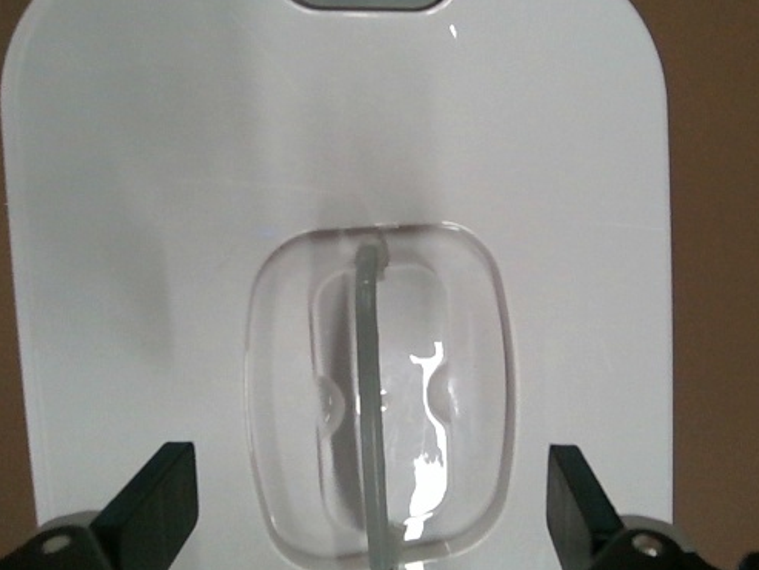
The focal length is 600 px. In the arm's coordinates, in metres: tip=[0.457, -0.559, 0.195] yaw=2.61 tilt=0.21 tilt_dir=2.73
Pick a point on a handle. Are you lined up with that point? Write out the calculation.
Handle: pixel (374, 415)
Where the gripper would land: (353, 423)
Offset right in the image ≈ 0.007 m
Offset up in the image ≈ 0.003 m
Image right, in the arm's axes = (cos(yaw), sin(yaw)) = (cos(2.61), sin(2.61)) = (-0.862, 0.507)
Image up, in the arm's axes = (-sin(yaw), cos(yaw)) = (-0.507, -0.862)
Move = offset right × image right + offset up × image up = 0.007 × (-0.862, 0.507) + 0.003 × (-0.507, -0.862) = (-0.008, 0.001) m
Goal = tip + move = (0.457, -0.559) + (-0.008, 0.001) = (0.449, -0.558) m
Distance to move = √((-0.008)² + 0.001²) = 0.008 m
Lined up (within 0.02 m)? 0.008 < 0.02, so yes
